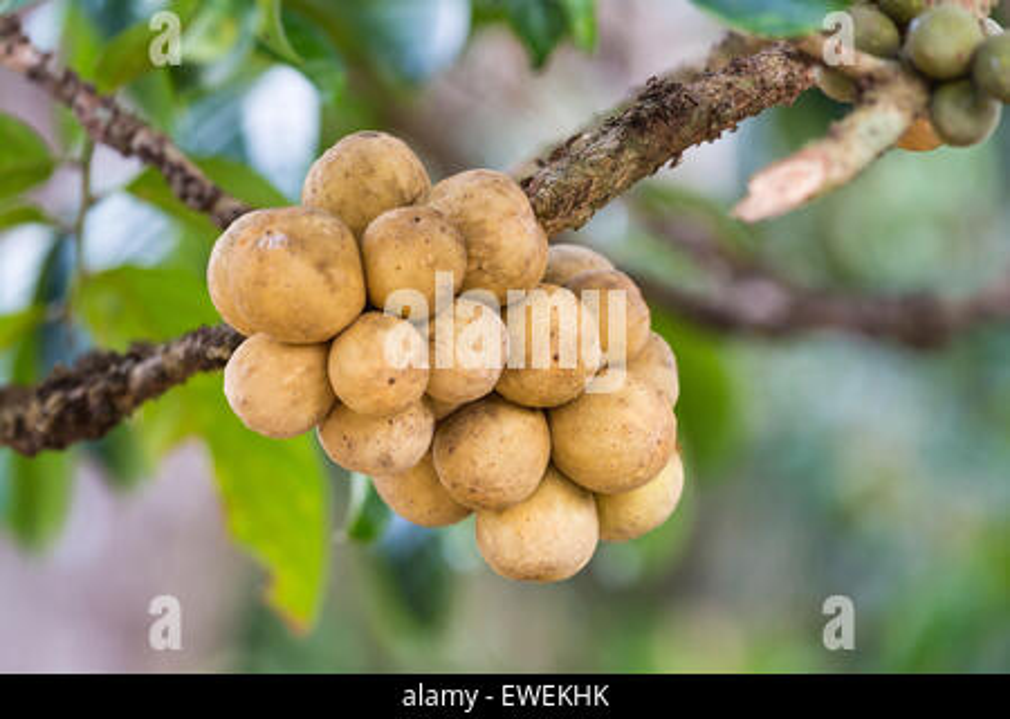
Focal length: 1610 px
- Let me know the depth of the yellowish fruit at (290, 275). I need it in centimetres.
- around 38.1 centimetres
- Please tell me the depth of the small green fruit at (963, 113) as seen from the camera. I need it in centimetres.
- around 43.5 centimetres
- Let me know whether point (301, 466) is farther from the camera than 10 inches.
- yes
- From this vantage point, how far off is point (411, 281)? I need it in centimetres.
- around 39.2 centimetres
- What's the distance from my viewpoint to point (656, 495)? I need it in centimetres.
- around 43.4 centimetres
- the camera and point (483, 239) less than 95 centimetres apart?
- yes
